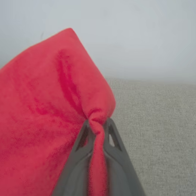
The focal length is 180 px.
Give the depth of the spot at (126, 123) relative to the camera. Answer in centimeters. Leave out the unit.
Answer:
23.2
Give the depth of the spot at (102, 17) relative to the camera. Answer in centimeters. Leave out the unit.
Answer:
39.5
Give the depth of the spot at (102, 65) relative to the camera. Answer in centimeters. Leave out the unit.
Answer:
46.2
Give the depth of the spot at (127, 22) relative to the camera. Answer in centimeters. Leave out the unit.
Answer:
39.4
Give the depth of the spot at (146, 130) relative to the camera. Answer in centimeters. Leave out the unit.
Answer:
22.4
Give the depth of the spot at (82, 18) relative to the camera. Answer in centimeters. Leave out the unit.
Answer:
40.3
